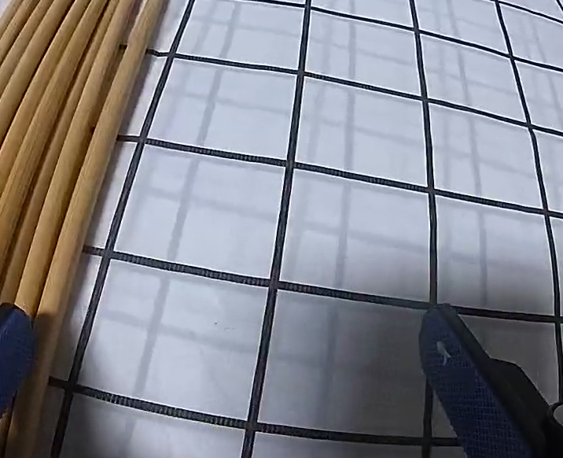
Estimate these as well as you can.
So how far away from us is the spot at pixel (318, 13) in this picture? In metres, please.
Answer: 0.18 m or so.
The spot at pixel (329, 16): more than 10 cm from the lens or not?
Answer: Yes
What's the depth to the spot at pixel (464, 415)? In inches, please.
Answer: That's 3 in.
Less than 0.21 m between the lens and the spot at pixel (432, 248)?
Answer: Yes
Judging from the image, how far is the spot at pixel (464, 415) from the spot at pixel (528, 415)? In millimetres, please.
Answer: About 18 mm, straight-line.
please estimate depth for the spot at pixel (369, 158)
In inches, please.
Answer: Depth: 6 in.
